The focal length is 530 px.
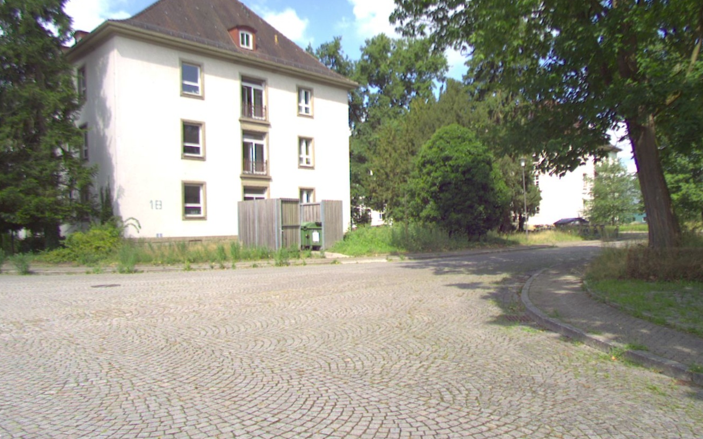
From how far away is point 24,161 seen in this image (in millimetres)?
27101

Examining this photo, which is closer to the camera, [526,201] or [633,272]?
[633,272]

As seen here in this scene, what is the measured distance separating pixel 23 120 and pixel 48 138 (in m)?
1.34

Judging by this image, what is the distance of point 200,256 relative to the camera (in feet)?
76.9

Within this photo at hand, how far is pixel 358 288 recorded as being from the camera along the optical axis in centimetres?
1285

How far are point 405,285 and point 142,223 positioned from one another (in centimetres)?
2093

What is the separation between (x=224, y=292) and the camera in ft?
41.9

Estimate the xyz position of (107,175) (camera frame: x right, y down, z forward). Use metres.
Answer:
(-13.45, -2.37, 30.47)

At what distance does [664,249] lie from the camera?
14.3m

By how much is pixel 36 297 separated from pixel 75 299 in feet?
4.01

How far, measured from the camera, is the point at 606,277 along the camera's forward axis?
12.1m

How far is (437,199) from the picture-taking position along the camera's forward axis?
30.2 meters

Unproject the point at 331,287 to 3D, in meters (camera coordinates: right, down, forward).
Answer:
(-0.47, 1.66, 13.28)

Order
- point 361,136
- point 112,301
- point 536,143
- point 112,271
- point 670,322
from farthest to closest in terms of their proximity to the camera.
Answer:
point 361,136 > point 112,271 > point 536,143 > point 112,301 > point 670,322

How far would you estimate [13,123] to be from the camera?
85.2ft

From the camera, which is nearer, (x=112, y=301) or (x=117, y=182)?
(x=112, y=301)

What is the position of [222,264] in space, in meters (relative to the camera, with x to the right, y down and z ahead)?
(-5.14, 1.79, 21.82)

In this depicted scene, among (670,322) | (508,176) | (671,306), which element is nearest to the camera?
(670,322)

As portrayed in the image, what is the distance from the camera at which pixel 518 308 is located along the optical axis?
9763mm

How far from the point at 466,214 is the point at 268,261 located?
1198cm

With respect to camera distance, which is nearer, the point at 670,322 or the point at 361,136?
the point at 670,322

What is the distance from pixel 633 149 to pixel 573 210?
56.3 m

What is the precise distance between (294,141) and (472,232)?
13.7m
